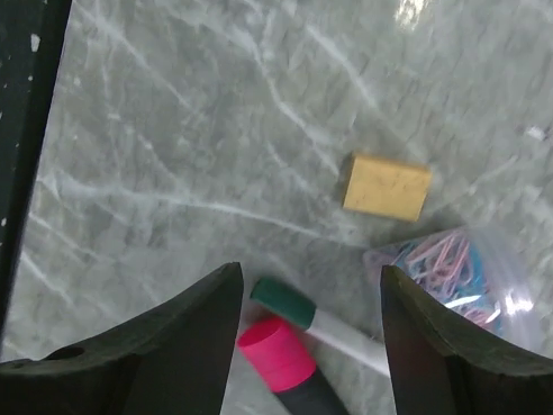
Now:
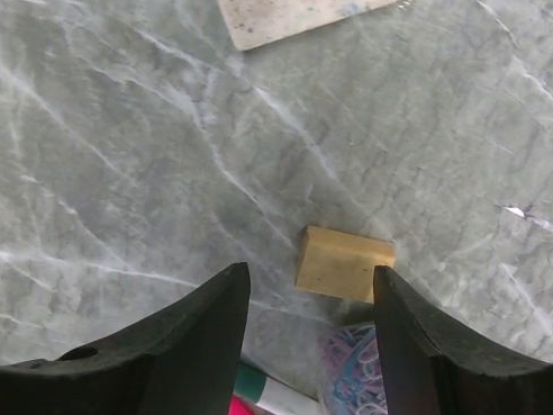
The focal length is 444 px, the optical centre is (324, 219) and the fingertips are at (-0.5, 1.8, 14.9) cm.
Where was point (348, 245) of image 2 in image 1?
[389, 165]
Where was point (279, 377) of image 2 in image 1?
[327, 309]
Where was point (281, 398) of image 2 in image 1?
[330, 326]
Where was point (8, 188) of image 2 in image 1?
[97, 126]
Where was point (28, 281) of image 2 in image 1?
[108, 215]
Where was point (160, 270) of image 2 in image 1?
[221, 201]
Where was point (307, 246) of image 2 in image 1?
[354, 166]
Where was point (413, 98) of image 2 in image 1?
[439, 30]
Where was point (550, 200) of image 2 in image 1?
out of view
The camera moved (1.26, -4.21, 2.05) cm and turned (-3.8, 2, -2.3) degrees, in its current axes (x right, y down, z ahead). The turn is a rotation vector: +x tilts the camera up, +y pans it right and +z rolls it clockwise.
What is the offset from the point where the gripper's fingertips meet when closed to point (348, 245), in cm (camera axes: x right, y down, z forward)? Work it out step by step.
Match in image 1: (389, 165)
Lens distortion: small
Corrected for the turn = (389, 165) rotated by (3.8, -2, 2.3) degrees = (377, 138)
Shift in y = 138 - 245 = -107 px
Pixels from centre = 138 - 219 = -81 px
Depth = (focal length * move down - pixels from centre * move ahead) / shift = (444 * (-4.21) - (-81) * 2.05) / (-107) = (-1869.24 - (-166.05)) / (-107) = -1703.19 / (-107) = 15.9 cm
Right of the camera = (x - centre x) * depth / focal length = (348 - 324) * 15.9 / 444 = 0.9 cm
Down from the camera = (y - centre y) * depth / focal length = (245 - 219) * 15.9 / 444 = 0.9 cm
Offset = (right, down, depth) - fingertips = (0.9, 0.9, 15.9) - (-0.5, 1.8, 14.9) = (1.4, -0.9, 1.0) cm
Is that point where the fingertips would close? maybe
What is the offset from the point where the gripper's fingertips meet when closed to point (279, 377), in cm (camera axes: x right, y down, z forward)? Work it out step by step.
Match in image 1: (327, 309)
Lens distortion: small
Corrected for the turn = (327, 309) rotated by (3.8, -2, 2.3) degrees = (309, 278)
Shift in y = 278 - 377 = -99 px
Pixels from centre = 278 - 219 = 59 px
Depth = (focal length * move down - pixels from centre * move ahead) / shift = (444 * (-4.21) - 59 * 2.05) / (-99) = (-1869.24 - 120.95) / (-99) = -1990.19 / (-99) = 20.1 cm
Right of the camera = (x - centre x) * depth / focal length = (279 - 324) * 20.1 / 444 = -2.0 cm
Down from the camera = (y - centre y) * depth / focal length = (377 - 219) * 20.1 / 444 = 7.2 cm
Offset = (right, down, depth) - fingertips = (-2.0, 7.2, 20.1) - (-0.5, 1.8, 14.9) = (-1.5, 5.4, 5.2) cm
Is that point where the fingertips would close? no
